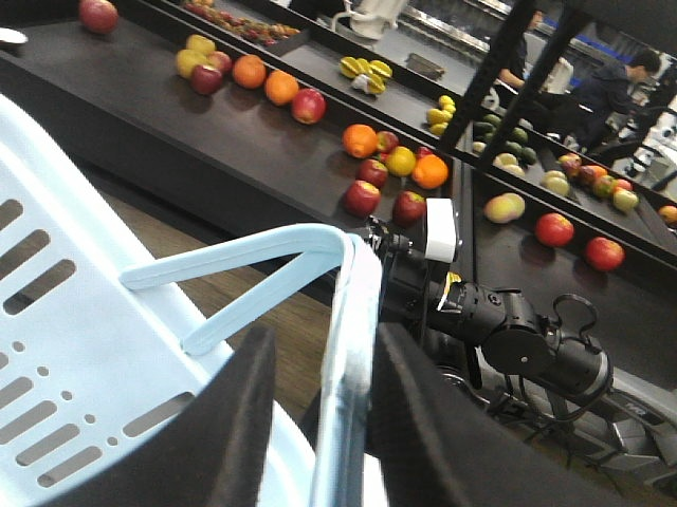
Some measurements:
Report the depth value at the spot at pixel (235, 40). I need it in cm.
164.5 cm
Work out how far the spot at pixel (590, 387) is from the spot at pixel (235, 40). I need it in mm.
1461 mm
